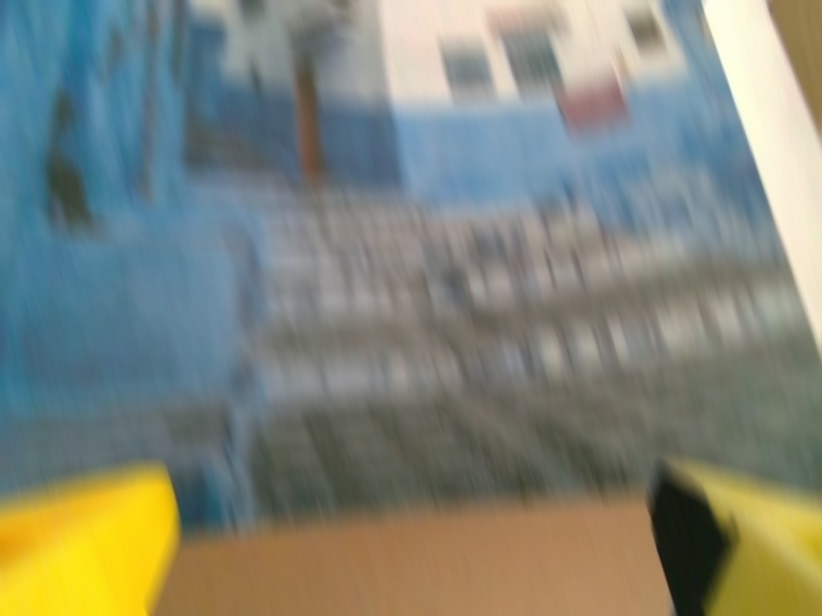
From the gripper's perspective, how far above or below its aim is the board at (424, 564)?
6.9 cm down

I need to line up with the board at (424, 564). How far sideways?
0.4 cm to the right

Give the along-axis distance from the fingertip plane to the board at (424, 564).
3.8 cm

